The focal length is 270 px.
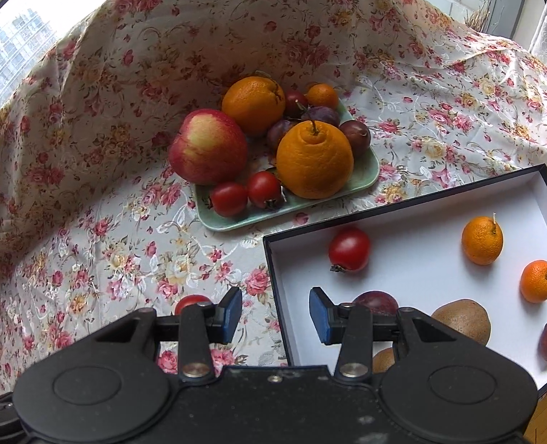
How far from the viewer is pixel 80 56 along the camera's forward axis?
19.2 cm

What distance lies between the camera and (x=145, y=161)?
1.037ft

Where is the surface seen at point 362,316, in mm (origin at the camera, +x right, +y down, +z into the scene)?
(30, 32, 83)

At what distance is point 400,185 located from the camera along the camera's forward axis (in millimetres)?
242

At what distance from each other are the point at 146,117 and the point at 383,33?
33.3cm

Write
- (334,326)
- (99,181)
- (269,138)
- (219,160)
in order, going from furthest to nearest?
(99,181), (269,138), (219,160), (334,326)

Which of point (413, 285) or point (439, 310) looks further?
point (413, 285)

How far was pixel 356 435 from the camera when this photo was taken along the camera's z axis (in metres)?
0.036

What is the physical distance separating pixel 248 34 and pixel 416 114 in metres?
0.221

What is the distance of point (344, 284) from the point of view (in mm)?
217

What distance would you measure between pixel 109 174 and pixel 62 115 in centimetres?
11.0

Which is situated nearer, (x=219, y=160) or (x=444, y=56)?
(x=219, y=160)

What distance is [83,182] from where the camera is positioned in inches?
12.03

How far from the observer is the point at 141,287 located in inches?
9.79

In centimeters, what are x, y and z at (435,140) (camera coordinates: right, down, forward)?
(17.8, -9.1, 24.8)

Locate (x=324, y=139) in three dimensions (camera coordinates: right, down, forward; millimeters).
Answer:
(40, -65, 203)

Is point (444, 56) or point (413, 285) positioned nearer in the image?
point (413, 285)

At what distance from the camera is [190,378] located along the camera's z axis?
0.169 ft

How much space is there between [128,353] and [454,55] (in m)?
0.518

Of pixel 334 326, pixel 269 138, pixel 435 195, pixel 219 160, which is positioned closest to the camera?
pixel 334 326

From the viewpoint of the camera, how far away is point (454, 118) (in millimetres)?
270

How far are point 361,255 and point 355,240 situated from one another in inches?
0.52

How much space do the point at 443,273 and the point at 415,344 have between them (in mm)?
182
